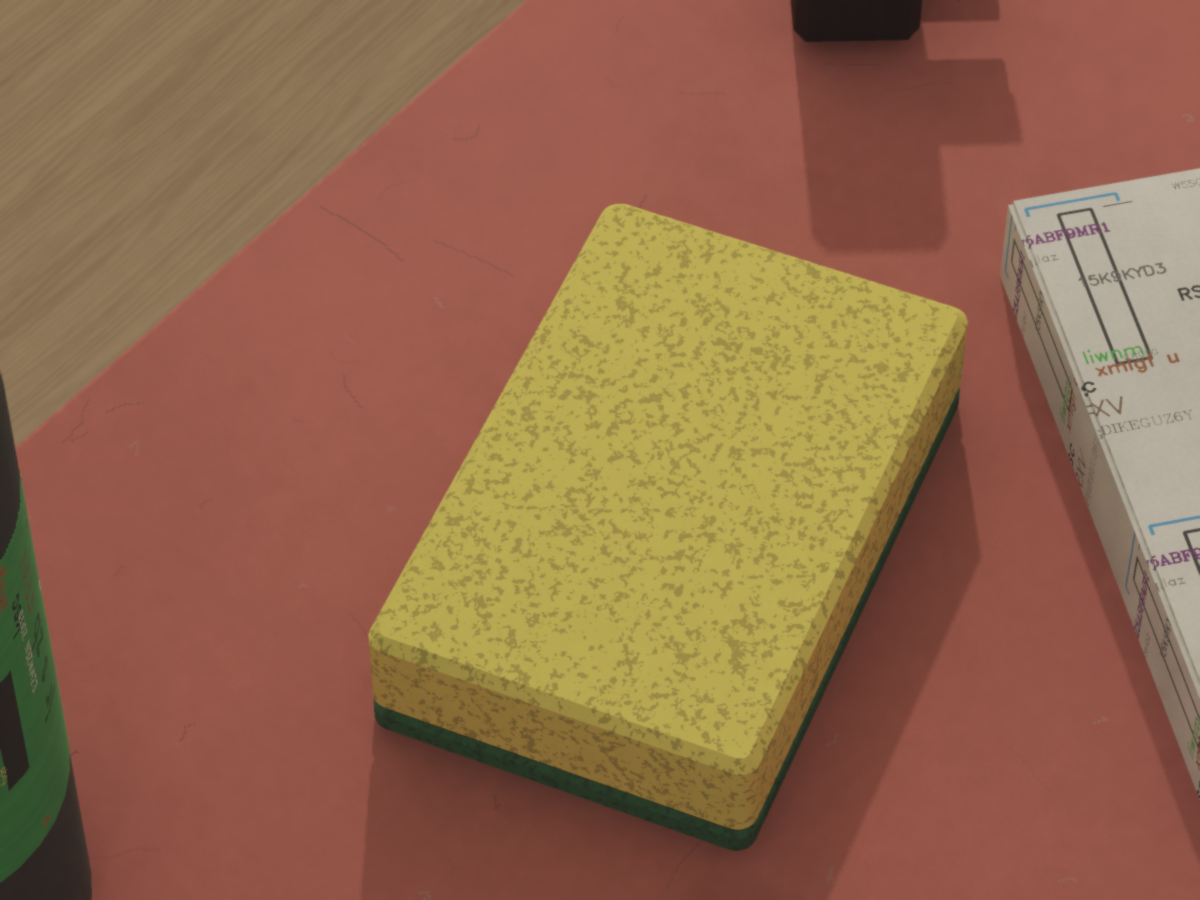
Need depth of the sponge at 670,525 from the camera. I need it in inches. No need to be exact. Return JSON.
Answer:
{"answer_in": 29}
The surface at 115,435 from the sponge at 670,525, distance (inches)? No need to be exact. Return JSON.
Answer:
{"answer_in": 5}
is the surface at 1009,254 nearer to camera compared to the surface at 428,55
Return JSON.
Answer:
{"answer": true}
